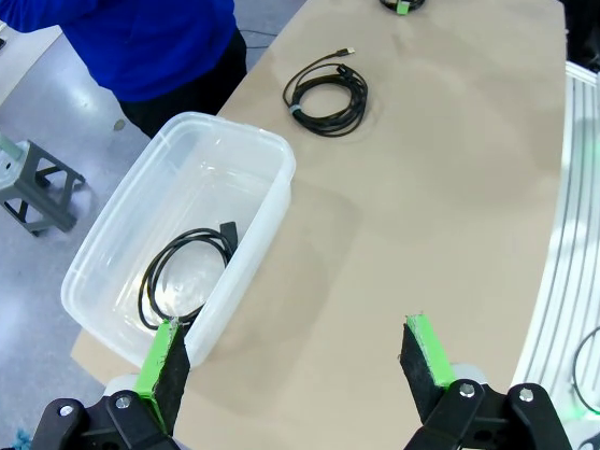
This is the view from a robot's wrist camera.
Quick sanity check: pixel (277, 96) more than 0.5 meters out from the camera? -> yes
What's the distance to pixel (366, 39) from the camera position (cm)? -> I'd estimate 72.4 centimeters.
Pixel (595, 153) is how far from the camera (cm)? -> I'd estimate 70.3 centimeters.
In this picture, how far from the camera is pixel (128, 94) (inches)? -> The camera is 30.9 inches from pixel (128, 94).
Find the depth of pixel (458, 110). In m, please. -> About 0.619 meters from the camera.
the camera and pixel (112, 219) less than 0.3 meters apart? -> no
